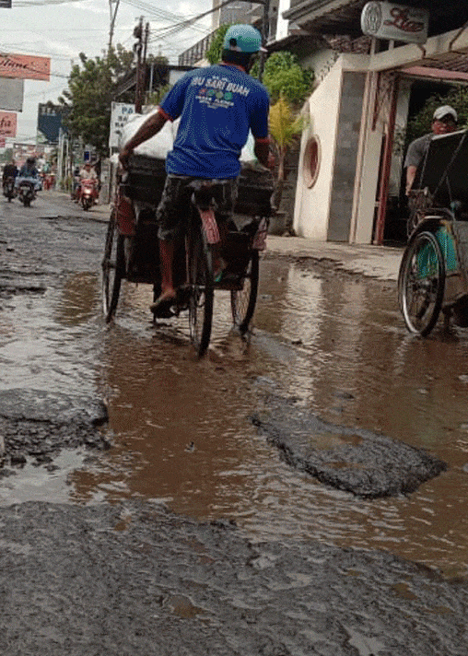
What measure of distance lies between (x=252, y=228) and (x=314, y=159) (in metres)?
16.9

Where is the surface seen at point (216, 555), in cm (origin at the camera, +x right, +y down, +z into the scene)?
(-5, 65, 290)

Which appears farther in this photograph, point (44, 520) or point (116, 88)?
point (116, 88)

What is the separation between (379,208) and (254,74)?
7.70m

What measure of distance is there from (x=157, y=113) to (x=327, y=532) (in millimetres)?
3639

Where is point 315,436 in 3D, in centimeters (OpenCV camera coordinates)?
(35, 47, 437)

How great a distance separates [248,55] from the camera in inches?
239

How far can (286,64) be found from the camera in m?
24.6

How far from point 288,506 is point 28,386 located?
193 cm

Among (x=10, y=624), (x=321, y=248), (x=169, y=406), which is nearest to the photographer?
(x=10, y=624)

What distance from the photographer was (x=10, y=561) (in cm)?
272

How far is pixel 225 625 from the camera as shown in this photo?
243 cm

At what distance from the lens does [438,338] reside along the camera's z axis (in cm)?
794

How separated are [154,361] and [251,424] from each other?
144 centimetres

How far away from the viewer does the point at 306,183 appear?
23.2m

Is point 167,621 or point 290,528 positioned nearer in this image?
point 167,621

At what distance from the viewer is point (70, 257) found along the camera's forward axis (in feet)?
43.1

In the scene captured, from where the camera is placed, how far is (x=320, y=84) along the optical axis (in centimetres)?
2266

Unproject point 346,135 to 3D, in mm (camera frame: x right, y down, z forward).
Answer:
(2369, -4032, 21258)

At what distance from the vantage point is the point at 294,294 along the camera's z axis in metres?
10.7

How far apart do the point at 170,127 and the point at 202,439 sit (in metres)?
3.07

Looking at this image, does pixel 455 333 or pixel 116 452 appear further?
pixel 455 333

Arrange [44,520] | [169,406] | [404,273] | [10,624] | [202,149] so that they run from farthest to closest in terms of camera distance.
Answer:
[404,273]
[202,149]
[169,406]
[44,520]
[10,624]
